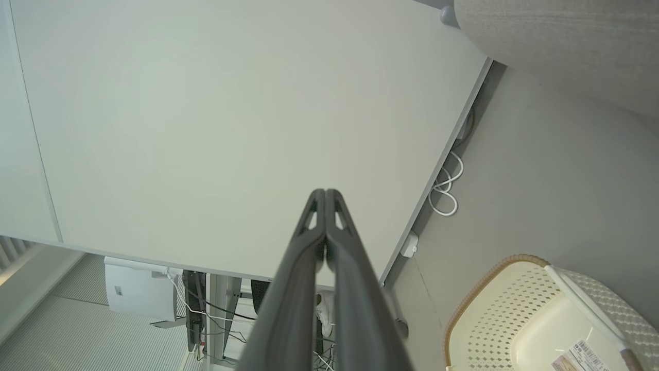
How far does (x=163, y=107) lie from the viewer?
64.6 cm

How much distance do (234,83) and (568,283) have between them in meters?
0.735

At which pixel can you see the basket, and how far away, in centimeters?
(515, 309), 46.1 centimeters

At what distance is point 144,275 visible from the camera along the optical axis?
1.042 meters

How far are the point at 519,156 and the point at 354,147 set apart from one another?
0.406 meters

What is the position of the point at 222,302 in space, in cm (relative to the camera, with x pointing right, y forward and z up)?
(-51.2, 121.0, -57.8)

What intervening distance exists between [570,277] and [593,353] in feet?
0.586

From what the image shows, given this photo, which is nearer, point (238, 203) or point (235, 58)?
point (235, 58)

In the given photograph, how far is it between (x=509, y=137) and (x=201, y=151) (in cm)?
82.1

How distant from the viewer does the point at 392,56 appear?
62.3 cm

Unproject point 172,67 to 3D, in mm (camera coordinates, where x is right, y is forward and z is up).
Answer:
(-378, 603, 284)

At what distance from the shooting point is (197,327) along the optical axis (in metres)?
1.227

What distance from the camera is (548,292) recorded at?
427 mm

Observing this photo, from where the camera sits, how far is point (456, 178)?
2.604 feet

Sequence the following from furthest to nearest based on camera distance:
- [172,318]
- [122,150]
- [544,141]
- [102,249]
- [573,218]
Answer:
[172,318], [102,249], [122,150], [544,141], [573,218]

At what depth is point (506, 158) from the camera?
618mm

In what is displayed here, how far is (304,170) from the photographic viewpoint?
0.759 metres

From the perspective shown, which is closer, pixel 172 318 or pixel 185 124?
pixel 185 124
